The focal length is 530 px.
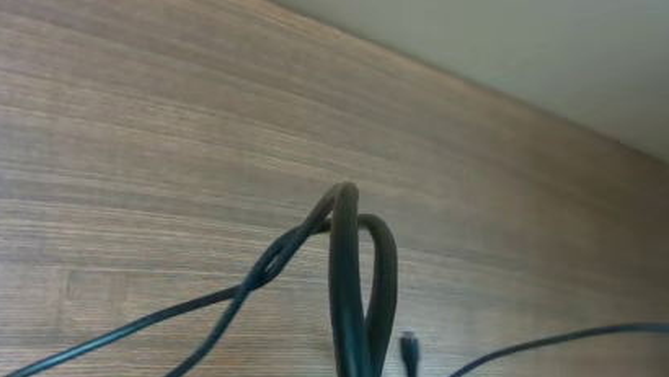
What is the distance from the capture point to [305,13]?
0.554 meters

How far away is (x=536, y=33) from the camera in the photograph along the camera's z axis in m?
0.587

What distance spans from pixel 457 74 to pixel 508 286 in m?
0.265

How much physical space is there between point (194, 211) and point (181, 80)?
0.372 ft

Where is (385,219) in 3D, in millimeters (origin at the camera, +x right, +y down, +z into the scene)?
(51, 31, 521)

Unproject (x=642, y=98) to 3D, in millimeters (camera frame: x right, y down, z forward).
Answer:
(423, -123, 713)

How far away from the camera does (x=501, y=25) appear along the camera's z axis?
1.887 ft

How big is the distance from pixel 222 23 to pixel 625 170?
2.155 ft

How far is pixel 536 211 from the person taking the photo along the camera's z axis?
656 millimetres

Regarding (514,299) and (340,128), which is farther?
(514,299)

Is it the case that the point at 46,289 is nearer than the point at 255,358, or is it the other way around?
the point at 46,289

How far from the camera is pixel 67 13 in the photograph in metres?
0.421

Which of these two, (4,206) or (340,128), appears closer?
(4,206)

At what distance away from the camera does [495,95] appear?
0.687 m

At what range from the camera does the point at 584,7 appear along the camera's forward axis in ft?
1.803

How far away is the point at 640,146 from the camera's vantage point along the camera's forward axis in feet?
2.767

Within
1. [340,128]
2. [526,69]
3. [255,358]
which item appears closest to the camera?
[255,358]

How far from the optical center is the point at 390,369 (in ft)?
1.524

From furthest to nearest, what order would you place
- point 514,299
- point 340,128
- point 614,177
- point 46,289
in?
point 614,177 > point 514,299 > point 340,128 > point 46,289

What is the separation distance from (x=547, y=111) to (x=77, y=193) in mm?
613

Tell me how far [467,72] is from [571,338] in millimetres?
348

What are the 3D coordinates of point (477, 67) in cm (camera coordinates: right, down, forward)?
(17.4, -14.6, 64.7)
